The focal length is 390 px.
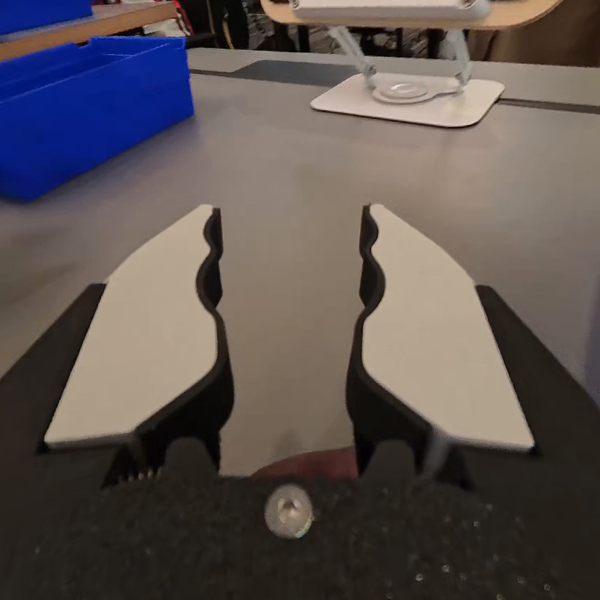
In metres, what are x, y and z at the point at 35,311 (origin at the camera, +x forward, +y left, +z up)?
(0.287, 0.192, -0.004)

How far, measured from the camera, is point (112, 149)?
1.495 feet

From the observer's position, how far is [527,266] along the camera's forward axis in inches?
10.56

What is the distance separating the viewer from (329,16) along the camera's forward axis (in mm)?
393

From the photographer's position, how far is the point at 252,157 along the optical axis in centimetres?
42.6

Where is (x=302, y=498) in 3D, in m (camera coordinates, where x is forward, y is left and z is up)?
(0.056, 0.000, -0.025)

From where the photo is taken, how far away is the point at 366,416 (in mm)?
78

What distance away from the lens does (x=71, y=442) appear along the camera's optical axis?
0.064 metres

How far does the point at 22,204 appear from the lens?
0.401m

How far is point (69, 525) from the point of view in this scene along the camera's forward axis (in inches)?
2.06

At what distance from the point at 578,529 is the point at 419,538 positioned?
0.074 feet

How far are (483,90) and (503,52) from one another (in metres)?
1.214

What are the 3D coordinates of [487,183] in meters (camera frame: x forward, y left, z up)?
(0.343, -0.168, 0.108)

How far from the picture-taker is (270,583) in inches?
1.93
